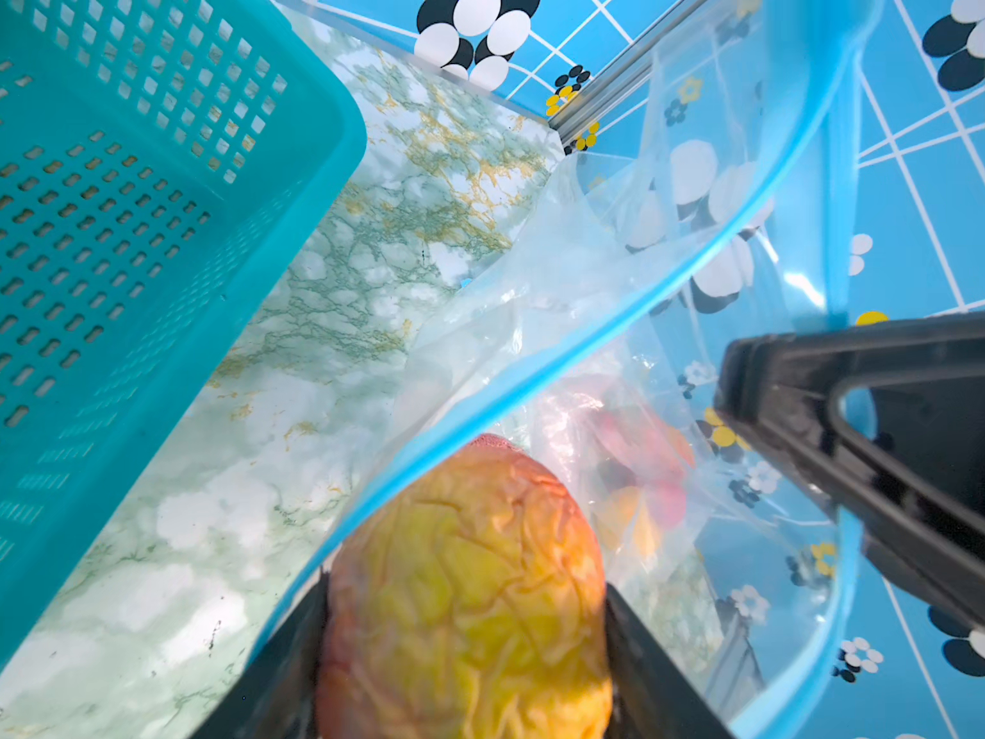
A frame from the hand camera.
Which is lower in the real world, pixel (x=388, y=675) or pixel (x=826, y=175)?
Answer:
pixel (x=388, y=675)
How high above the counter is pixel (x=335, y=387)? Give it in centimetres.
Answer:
0.0
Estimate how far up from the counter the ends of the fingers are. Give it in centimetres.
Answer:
19.2
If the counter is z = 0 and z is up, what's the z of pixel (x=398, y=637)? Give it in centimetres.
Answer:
20.3
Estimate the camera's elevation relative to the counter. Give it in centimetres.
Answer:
27.4
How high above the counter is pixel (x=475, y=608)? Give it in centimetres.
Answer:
21.3
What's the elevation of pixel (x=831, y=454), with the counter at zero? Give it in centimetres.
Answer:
25.8
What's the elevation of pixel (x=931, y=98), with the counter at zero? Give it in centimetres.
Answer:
35.0
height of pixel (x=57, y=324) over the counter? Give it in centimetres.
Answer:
0.0
